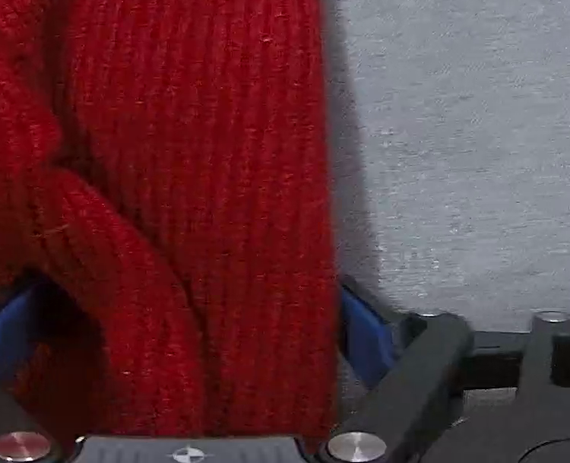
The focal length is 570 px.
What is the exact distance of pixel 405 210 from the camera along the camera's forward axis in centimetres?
19.4

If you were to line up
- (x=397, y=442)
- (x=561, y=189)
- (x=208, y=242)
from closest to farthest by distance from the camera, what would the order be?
(x=397, y=442)
(x=208, y=242)
(x=561, y=189)

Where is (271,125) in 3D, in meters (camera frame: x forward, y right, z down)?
(0.142, -0.003, -0.027)

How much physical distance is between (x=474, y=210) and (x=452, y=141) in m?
0.026

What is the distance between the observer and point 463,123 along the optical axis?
0.193 metres

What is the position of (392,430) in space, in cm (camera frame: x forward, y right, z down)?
(6.8, 1.4, 2.5)

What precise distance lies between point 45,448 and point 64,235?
7.4 cm

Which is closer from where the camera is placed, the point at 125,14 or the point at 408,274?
the point at 125,14

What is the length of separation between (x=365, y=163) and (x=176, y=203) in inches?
3.31

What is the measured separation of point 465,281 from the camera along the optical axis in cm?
18.5

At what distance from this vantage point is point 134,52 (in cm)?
14.0

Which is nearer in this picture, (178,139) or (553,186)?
(178,139)

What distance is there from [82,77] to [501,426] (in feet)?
0.416

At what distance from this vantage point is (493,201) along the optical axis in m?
0.186

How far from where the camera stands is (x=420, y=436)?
0.072 metres

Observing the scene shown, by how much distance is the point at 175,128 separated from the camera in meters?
0.140

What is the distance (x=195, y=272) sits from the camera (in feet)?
0.453

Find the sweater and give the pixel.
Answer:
[60, 49]
